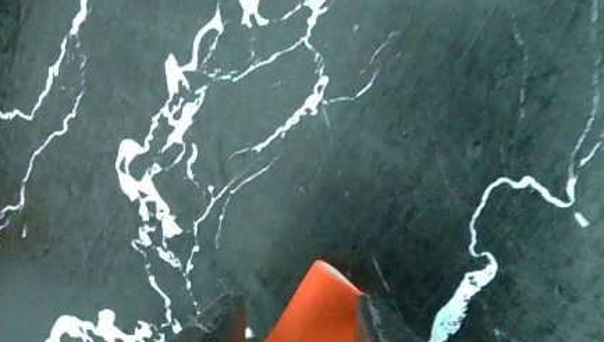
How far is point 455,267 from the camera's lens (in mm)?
140

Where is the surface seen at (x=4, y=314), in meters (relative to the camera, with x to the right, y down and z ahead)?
(-0.107, 0.052, 0.217)

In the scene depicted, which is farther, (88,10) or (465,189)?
(88,10)

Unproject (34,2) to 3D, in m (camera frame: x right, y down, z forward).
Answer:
(-0.079, -0.049, 0.187)

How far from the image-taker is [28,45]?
0.626ft

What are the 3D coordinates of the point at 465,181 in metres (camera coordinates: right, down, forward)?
(0.037, 0.003, 0.137)

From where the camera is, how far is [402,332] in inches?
4.32

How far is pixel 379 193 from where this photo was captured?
14.7 cm

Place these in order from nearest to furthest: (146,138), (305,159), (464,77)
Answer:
(464,77)
(305,159)
(146,138)

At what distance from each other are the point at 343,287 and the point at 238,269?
0.033 meters

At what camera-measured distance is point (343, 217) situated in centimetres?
15.2

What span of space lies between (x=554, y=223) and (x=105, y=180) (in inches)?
5.03

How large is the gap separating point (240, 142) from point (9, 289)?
0.113m

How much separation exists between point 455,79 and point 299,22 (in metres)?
0.041

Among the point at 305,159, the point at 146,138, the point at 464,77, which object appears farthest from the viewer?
the point at 146,138

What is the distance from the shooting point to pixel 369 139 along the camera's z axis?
0.478 ft

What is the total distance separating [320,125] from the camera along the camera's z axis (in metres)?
0.151

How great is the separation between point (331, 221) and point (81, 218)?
0.284 feet

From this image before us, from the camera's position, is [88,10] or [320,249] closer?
[320,249]

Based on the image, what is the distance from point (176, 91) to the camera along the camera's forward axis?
16.9 cm

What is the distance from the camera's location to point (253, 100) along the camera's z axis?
15.8 cm

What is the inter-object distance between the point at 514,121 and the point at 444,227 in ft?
0.094
